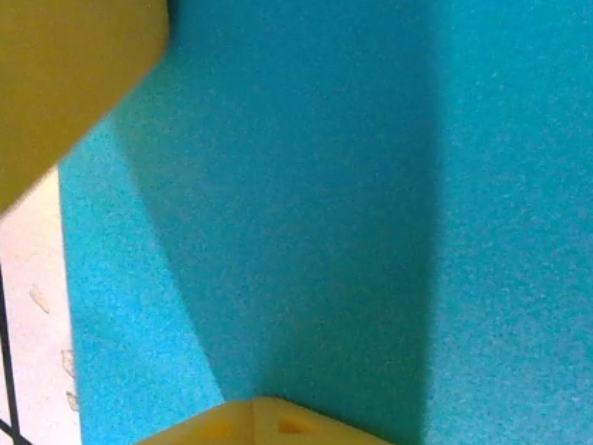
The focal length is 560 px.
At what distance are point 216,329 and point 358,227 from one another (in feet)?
0.109

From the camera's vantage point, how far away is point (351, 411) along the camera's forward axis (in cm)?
8.3

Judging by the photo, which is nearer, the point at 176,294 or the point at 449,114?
the point at 449,114

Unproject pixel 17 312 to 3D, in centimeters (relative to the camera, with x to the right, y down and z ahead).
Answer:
(-6.6, 2.1, 12.7)

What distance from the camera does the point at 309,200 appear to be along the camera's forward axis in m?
0.076

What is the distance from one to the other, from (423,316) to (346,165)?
22mm

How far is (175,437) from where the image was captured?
2.97 inches

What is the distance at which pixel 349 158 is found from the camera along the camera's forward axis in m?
0.072

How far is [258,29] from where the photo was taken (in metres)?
0.073

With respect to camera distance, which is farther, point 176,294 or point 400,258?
point 176,294

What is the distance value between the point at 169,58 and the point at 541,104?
0.051 meters

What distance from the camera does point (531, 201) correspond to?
0.062 m

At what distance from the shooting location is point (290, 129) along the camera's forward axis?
7.5 cm

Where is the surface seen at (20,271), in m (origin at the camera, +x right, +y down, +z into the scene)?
(-0.062, 0.011, 0.121)

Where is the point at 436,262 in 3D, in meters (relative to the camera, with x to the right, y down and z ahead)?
(0.017, 0.005, 0.070)

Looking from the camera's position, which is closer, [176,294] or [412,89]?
[412,89]

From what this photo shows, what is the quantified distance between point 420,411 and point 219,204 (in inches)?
1.61

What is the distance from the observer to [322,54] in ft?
0.229

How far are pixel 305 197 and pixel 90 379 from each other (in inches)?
2.81

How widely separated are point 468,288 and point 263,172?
0.102ft

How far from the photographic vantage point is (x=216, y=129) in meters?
0.081
